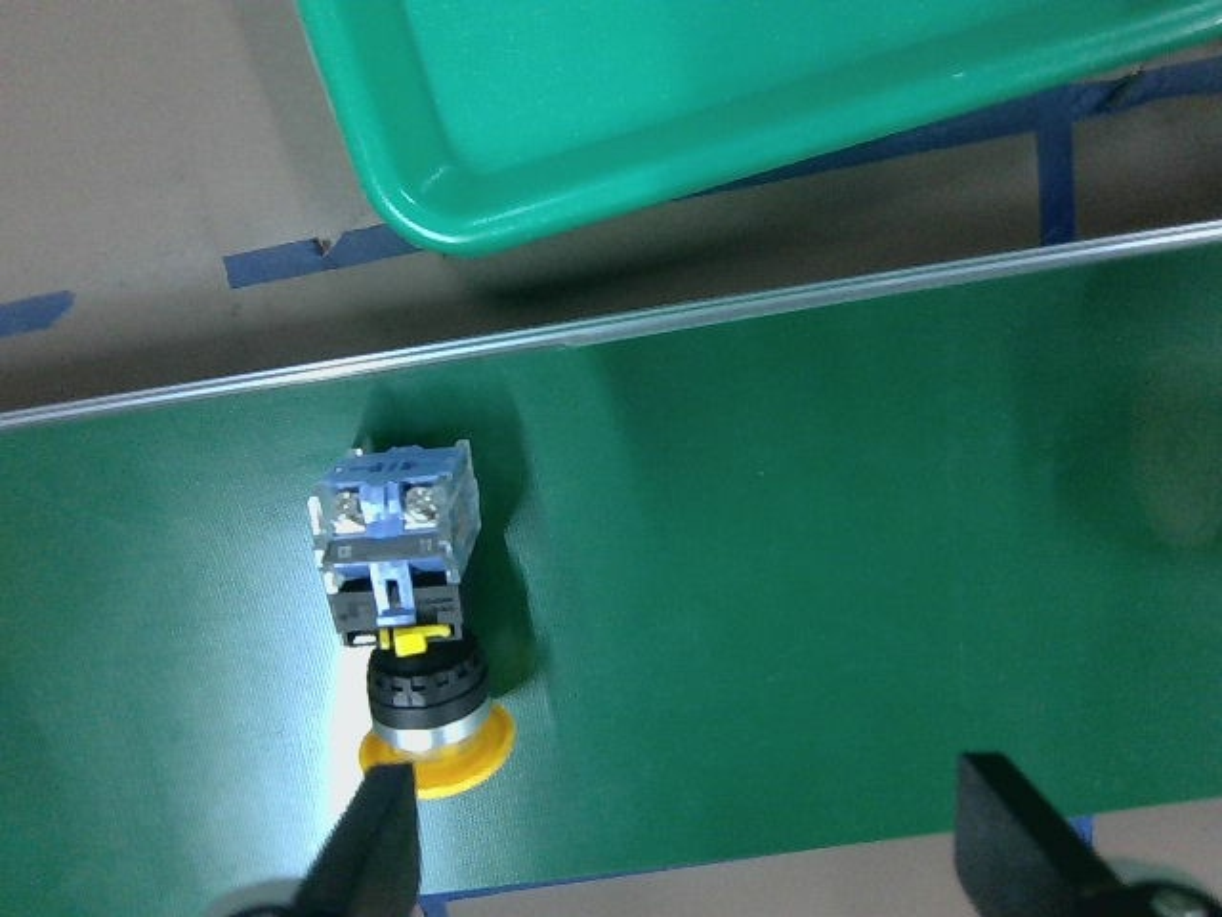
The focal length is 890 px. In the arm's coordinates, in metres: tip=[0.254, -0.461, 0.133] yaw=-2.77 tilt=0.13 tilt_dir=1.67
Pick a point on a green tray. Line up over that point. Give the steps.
Green tray: pixel (503, 123)
Going straight down, the gripper lands at: (670, 624)
Gap right in the picture ≈ -0.045 m
Gap up in the picture ≈ 0.129 m
Picture right, in the arm's axes = (cos(yaw), sin(yaw)) = (cos(-2.77), sin(-2.77)) = (-0.932, -0.363)
Picture up, in the arm's axes = (-sin(yaw), cos(yaw)) = (0.363, -0.932)
Move = gap right · picture right + gap up · picture up = -0.045 · (-0.932, -0.363) + 0.129 · (0.363, -0.932) = (0.089, -0.104) m
Goal = tip + move = (0.254, -0.461) + (0.089, -0.104) = (0.343, -0.565) m
Distance to move = √(0.089² + (-0.104)²) = 0.137 m
Lined up before moving (within 0.02 m)? 0.137 ≥ 0.02, so no
